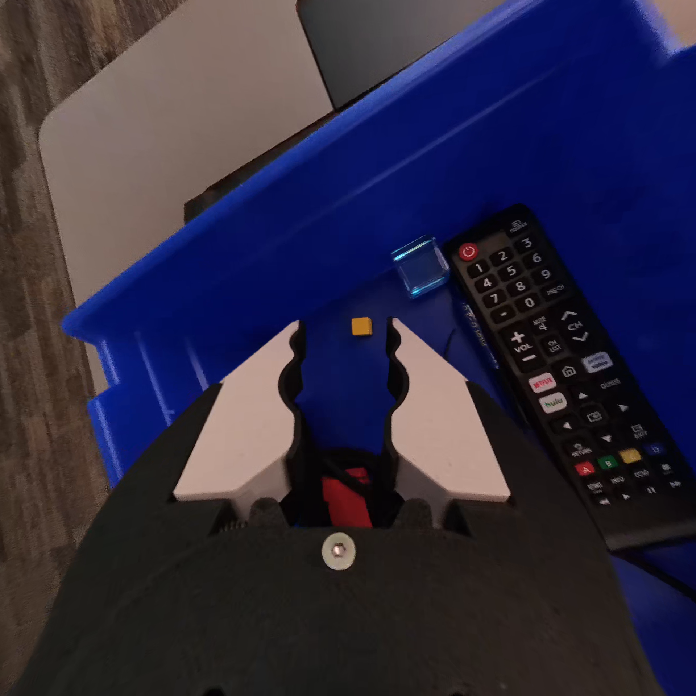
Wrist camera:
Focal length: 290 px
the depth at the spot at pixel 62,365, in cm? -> Roughly 132.5 cm.
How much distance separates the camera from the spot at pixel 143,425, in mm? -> I'd say 121 mm.
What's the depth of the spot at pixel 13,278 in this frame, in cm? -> Looks like 145.0 cm.
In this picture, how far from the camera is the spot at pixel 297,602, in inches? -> It's about 1.8 in away.
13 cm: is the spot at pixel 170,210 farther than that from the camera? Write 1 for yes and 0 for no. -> 1
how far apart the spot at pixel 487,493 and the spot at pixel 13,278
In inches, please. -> Close to 87.3 in.
